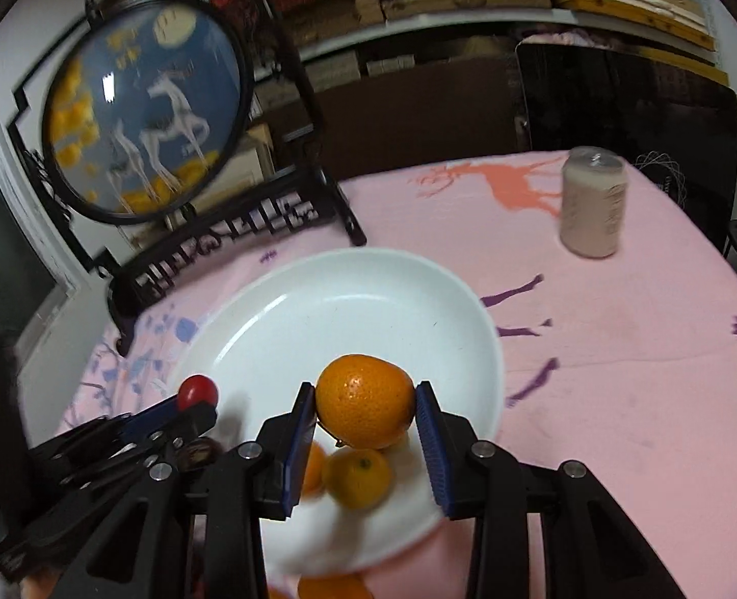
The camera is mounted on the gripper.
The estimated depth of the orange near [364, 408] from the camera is 11.0 cm.
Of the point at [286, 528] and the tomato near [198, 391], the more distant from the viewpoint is the tomato near [198, 391].
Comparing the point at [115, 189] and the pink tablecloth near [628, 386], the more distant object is the point at [115, 189].
